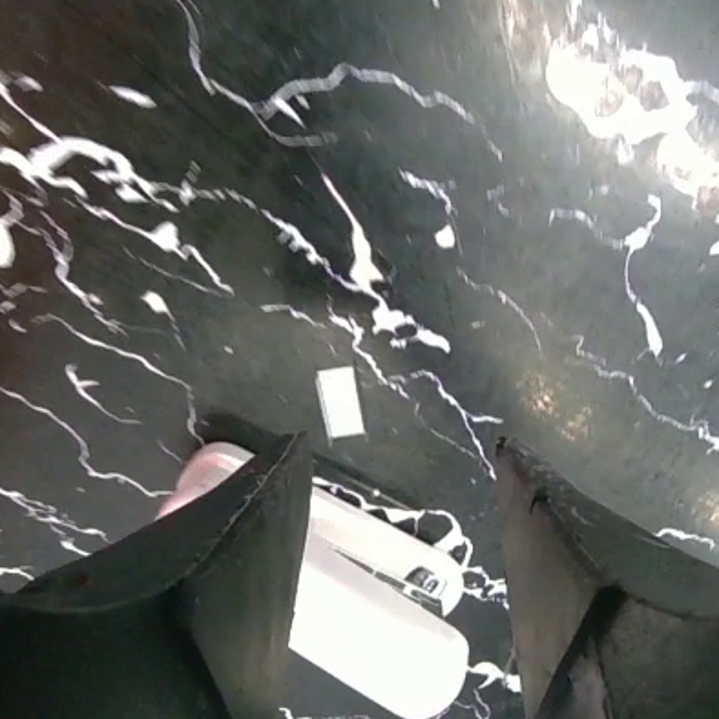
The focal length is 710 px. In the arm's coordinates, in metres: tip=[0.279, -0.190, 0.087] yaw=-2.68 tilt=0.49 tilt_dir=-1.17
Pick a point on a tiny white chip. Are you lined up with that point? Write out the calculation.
Tiny white chip: pixel (336, 382)
Where the gripper would land: (394, 330)
Gap right in the image ~ -0.019 m
Gap up in the image ~ -0.018 m
Image right, in the arm's axes = (cos(yaw), sin(yaw)) = (cos(-2.68), sin(-2.68)) = (-0.895, -0.445)
Image up, in the arm's axes = (-sin(yaw), cos(yaw)) = (0.445, -0.895)
Move = gap right * image right + gap up * image up = -0.019 * (-0.895, -0.445) + (-0.018) * (0.445, -0.895) = (0.009, 0.025) m
Goal = tip + move = (0.279, -0.190) + (0.009, 0.025) = (0.288, -0.165) m
Length of the move = sqrt(0.009**2 + 0.025**2) = 0.027 m
Lined up (within 0.02 m)? 0.027 >= 0.02, so no
